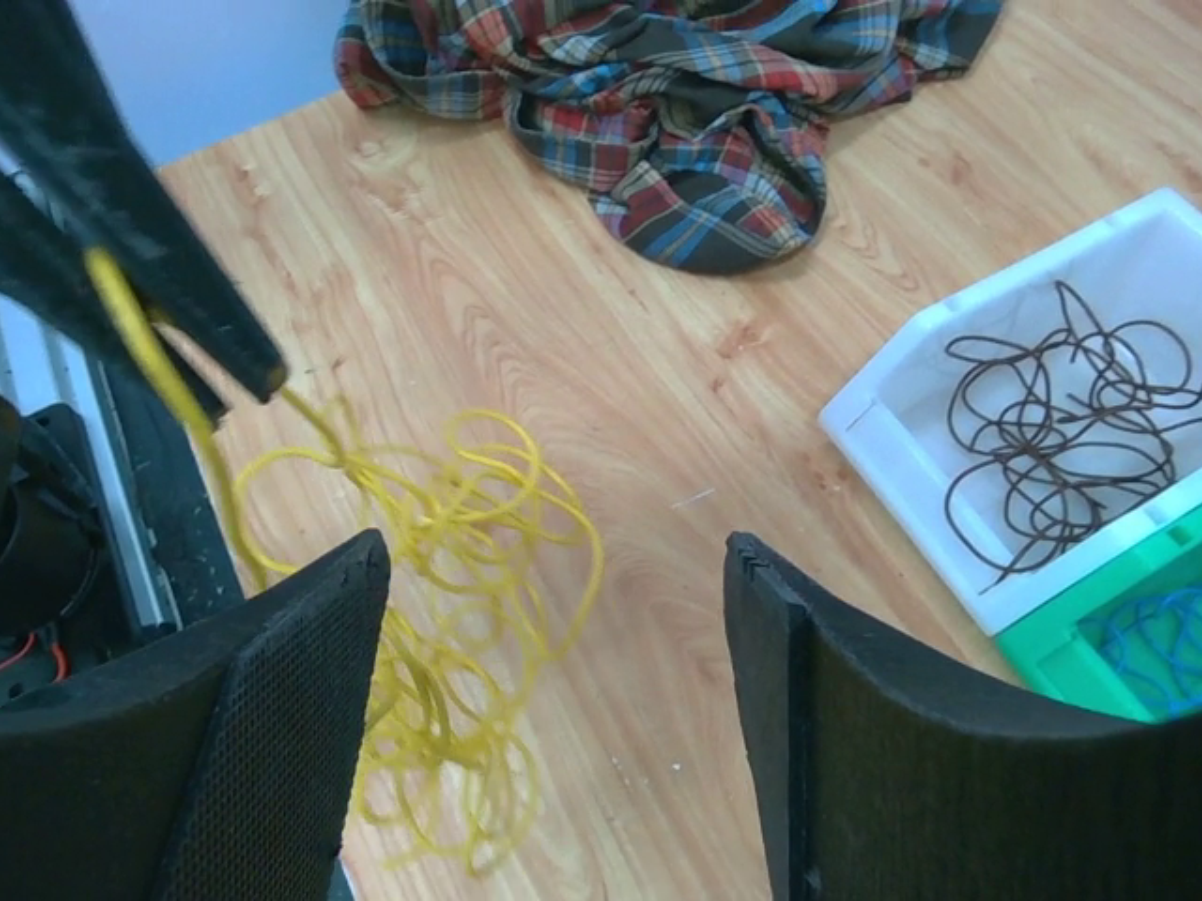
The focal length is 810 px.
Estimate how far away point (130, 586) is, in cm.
39.3
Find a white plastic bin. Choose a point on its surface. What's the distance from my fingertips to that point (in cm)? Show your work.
Where the fingertips would meet: at (557, 552), depth ≈ 14.9 cm
White plastic bin: at (1152, 263), depth ≈ 37.2 cm
Ahead = object depth - fingertip depth = 37.2 - 14.9 = 22.3 cm
Right of the fingertips ≈ 26.7 cm
Down from the fingertips ≈ -10.4 cm
Straight-line distance = sqrt(ahead^2 + right^2 + down^2) = sqrt(22.3^2 + 26.7^2 + (-10.4)^2) = 36.3 cm
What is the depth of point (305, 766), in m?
0.105
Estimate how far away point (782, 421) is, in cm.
41.0
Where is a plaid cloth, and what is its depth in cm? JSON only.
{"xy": [671, 98], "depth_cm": 45.6}
